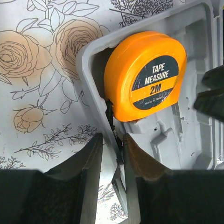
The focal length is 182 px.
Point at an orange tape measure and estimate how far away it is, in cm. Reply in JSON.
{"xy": [145, 75], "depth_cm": 11.1}
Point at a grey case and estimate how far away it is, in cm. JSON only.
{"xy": [185, 135], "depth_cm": 19.8}
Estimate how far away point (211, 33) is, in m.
0.151
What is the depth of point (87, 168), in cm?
7.8
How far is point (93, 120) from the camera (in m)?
0.143
